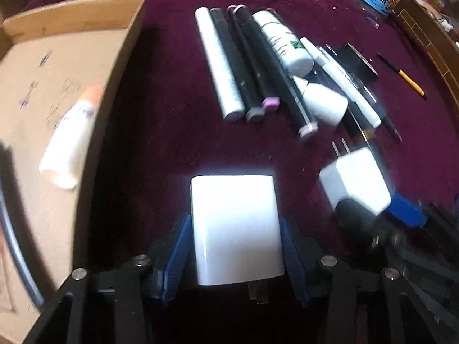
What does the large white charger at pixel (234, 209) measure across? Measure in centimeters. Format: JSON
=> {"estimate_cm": 4.4}
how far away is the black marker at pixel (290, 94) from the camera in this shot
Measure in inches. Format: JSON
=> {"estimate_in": 6.2}
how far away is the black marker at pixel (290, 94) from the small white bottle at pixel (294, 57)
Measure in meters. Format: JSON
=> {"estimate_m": 0.039}
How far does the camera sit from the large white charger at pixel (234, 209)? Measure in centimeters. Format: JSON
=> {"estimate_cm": 10.9}
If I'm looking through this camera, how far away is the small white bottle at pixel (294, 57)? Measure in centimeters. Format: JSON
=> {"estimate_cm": 16.6}
